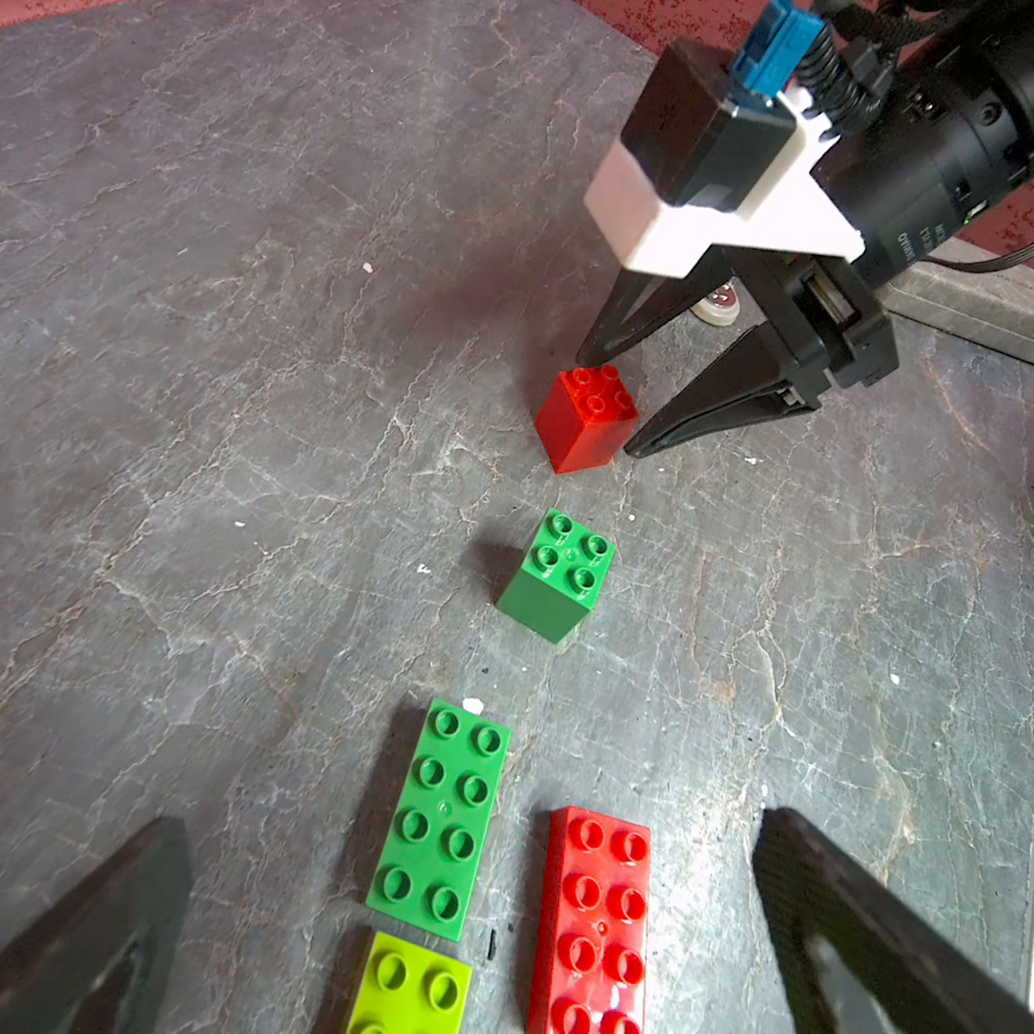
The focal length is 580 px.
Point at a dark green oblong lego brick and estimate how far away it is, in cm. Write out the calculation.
Pixel: (425, 874)
Endpoints: (397, 804), (486, 833)
Size in pixels = √((486 − 397)² + (833 − 804)²) = 94 px
True size ≈ 3.2 cm
Depth = focal length × true size / size in pixels = 580 × 3.2 / 94 = 19.7 cm
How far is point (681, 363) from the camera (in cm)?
36.5
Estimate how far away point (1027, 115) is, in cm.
18.4
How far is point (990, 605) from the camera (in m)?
0.328
